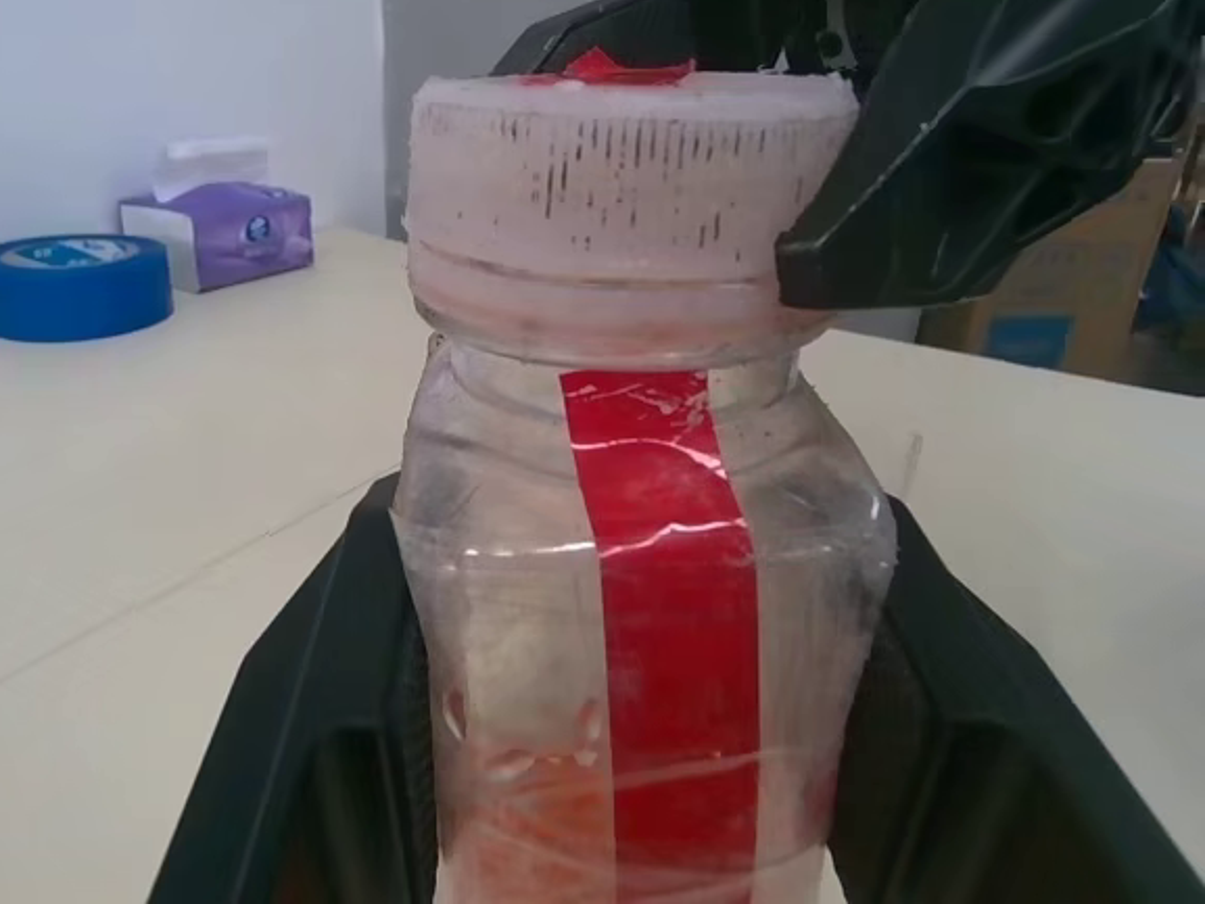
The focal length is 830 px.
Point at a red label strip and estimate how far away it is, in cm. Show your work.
Position in the image: (665, 512)
Edge pixels: (606, 636), (757, 620)
Size in the image = sqrt((757 - 606)**2 + (636 - 620)**2) = 152 px
Physical size ~ 1.1 cm
Depth = focal length * physical size / size in the image = 830 * 1.1 / 152 = 6.0 cm
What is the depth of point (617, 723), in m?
0.062
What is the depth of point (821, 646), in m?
0.063
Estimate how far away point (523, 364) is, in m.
0.066
